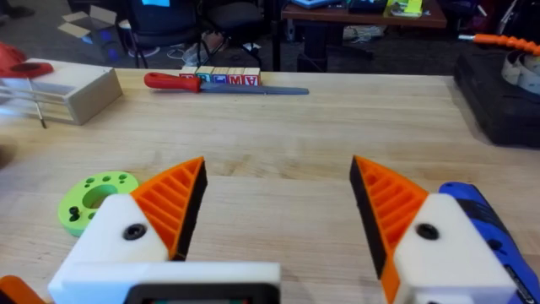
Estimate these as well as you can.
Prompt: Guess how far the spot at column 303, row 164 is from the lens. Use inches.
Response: 16.8 inches from the camera.

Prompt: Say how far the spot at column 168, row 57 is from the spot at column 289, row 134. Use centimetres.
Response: They're about 266.0 centimetres apart.

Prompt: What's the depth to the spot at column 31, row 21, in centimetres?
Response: I'd estimate 396.4 centimetres.

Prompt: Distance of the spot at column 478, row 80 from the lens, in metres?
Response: 0.496 metres or so.

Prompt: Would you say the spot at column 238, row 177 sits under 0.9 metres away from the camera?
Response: yes

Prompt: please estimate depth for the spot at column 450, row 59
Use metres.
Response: Somewhere near 2.842 metres.

